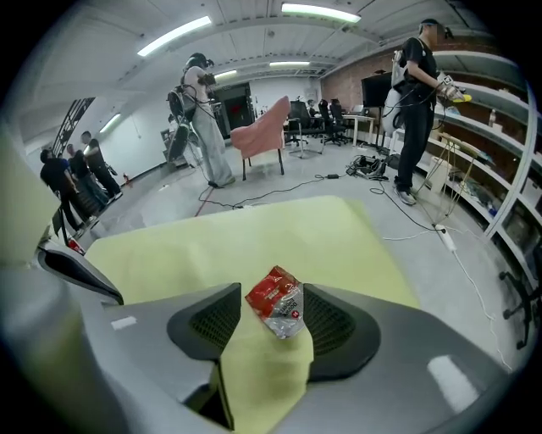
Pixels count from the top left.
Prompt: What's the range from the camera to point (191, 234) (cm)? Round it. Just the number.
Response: 23

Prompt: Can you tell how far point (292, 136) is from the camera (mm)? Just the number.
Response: 3049

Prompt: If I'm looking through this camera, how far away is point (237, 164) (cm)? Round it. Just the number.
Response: 220

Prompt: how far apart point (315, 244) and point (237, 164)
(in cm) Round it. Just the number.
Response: 239

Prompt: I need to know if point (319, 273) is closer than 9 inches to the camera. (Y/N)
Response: Y.

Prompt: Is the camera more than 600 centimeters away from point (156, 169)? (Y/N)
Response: N.

